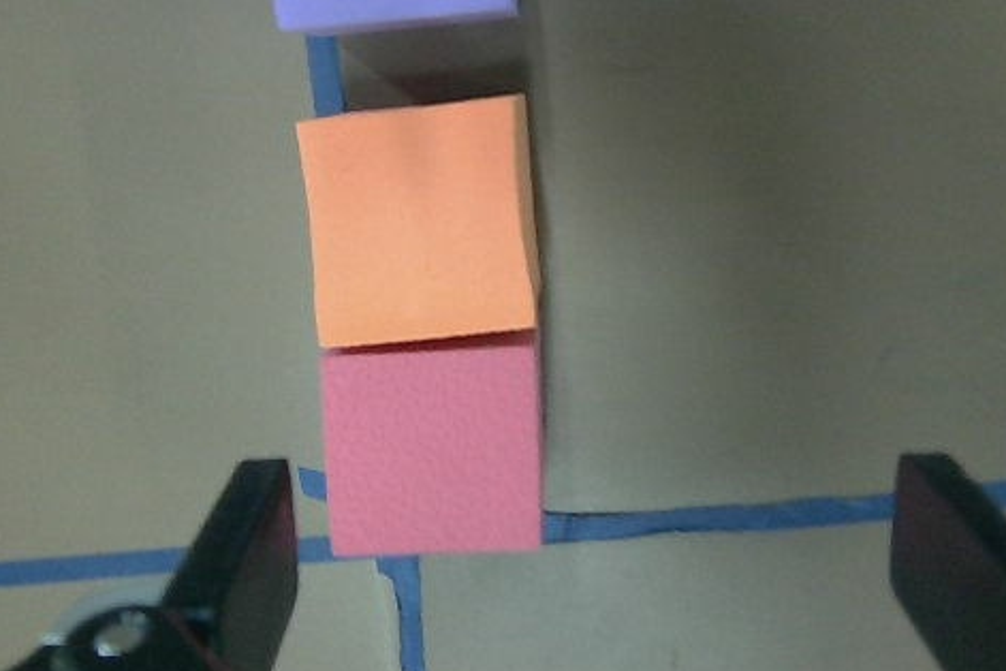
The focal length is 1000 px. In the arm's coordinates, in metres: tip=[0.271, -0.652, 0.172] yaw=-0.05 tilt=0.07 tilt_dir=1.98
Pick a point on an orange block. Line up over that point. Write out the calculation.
Orange block: pixel (421, 193)
Going straight down, the gripper lands at: (586, 280)
Offset right in the image: about -0.044 m
Offset up in the image: about 0.035 m
Image right, in the arm's axes = (cos(yaw), sin(yaw)) = (cos(-0.05), sin(-0.05)) = (0.999, -0.050)
Image up, in the arm's axes = (-sin(yaw), cos(yaw)) = (0.050, 0.999)
Move = offset right * image right + offset up * image up = -0.044 * (0.999, -0.050) + 0.035 * (0.050, 0.999) = (-0.042, 0.037) m
Goal = tip + move = (0.271, -0.652) + (-0.042, 0.037) = (0.229, -0.615) m
Distance to move = sqrt((-0.042)^2 + 0.037^2) = 0.056 m
Lined up before the move (within 0.02 m)? 0.056 >= 0.02, so no
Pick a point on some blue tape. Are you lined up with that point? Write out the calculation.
Blue tape: pixel (415, 665)
Going straight down, the gripper lands at: (586, 280)
Offset right in the image: about -0.062 m
Offset up in the image: about -0.139 m
Image right, in the arm's axes = (cos(yaw), sin(yaw)) = (cos(-0.05), sin(-0.05)) = (0.999, -0.050)
Image up, in the arm's axes = (-sin(yaw), cos(yaw)) = (0.050, 0.999)
Move = offset right * image right + offset up * image up = -0.062 * (0.999, -0.050) + (-0.139) * (0.050, 0.999) = (-0.069, -0.136) m
Goal = tip + move = (0.271, -0.652) + (-0.069, -0.136) = (0.202, -0.788) m
Distance to move = sqrt((-0.069)^2 + (-0.136)^2) = 0.153 m
Lined up (within 0.02 m)? 0.153 >= 0.02, so no
